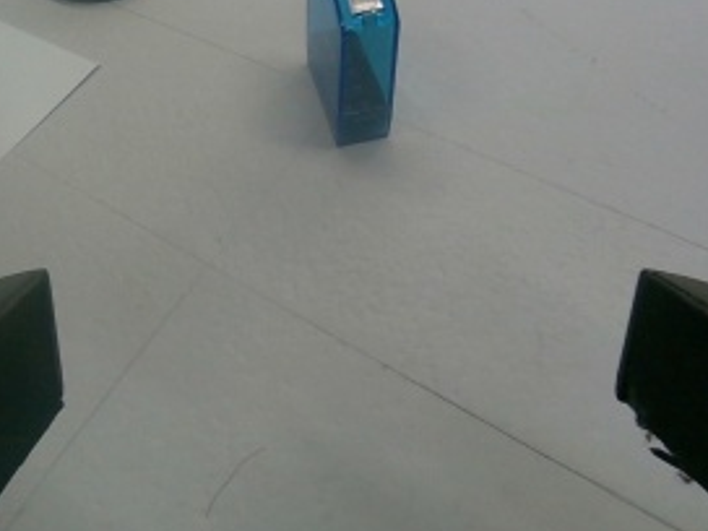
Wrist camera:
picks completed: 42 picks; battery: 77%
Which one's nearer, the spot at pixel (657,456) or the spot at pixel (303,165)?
The spot at pixel (657,456)
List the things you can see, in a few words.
Translucent blue object, white sheet's corner, dark gripper fingers, partial dark object.
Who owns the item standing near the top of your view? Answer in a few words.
Can't tell from the photo.
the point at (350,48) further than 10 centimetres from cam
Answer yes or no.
Yes
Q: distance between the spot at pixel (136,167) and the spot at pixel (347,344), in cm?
10.8 centimetres
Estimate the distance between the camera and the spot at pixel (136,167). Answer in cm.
21.1 centimetres
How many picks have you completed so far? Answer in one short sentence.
I have completed 42 picks so far.
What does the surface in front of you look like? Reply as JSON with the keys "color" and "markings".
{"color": "light grey or off-white", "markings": "thin dark lines"}
